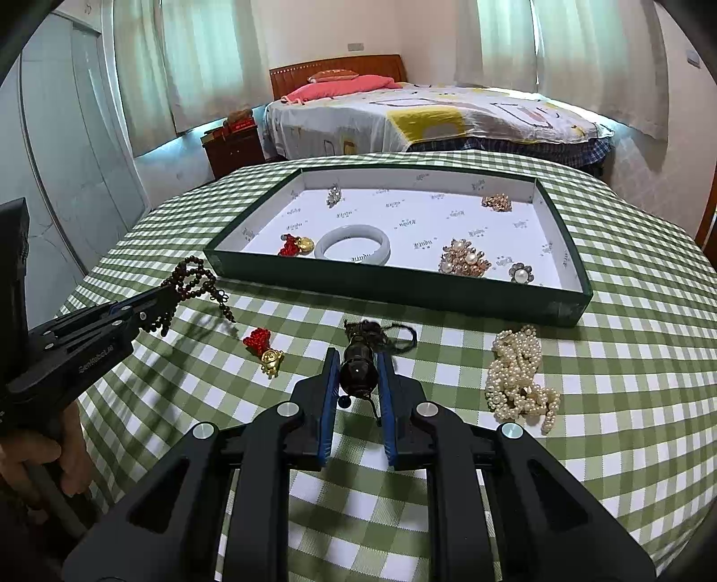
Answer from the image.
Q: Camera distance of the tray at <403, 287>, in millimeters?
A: 186 mm
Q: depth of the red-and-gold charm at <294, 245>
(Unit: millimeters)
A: 265 mm
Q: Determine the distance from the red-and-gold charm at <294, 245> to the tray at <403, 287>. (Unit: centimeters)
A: 12.9 cm
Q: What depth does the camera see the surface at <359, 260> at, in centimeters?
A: 24.5 cm
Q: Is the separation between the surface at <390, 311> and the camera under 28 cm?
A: yes
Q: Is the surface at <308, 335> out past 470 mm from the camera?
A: no
